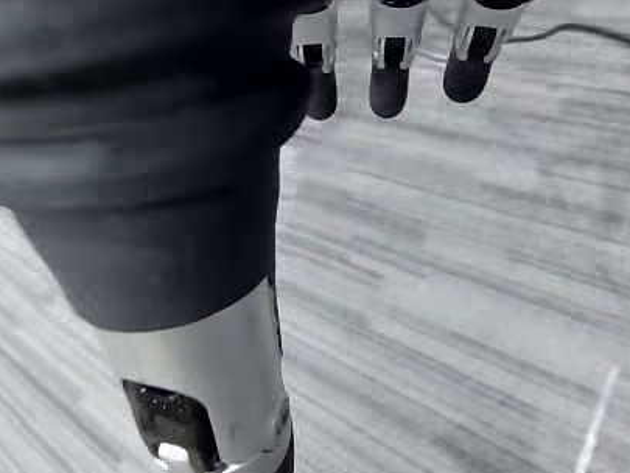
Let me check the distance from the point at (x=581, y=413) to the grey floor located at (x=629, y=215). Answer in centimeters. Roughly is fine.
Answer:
Approximately 23 centimeters
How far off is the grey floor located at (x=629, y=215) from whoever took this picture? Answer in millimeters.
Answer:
Approximately 524 millimeters
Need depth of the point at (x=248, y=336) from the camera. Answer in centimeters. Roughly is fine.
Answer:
Approximately 6 centimeters
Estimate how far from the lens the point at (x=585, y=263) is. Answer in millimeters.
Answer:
Approximately 535 millimeters
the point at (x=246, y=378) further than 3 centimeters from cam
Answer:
Yep
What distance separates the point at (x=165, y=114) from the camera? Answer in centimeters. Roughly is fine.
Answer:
Approximately 5 centimeters
